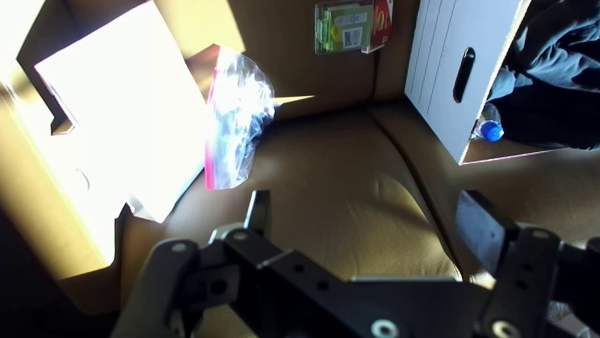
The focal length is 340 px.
Q: Teleop here, how wide is the blue-capped plastic bottle at (488,130) so I can set the jaws? Roughly is fine.
A: 5 cm.
Q: How long is the plastic bag at (242,93) from one end to the other? Roughly is fine.
A: 25 cm.
Q: What's the distance from my viewpoint to the blue-capped plastic bottle at (488,130)? Roughly is fine.
A: 61 cm.
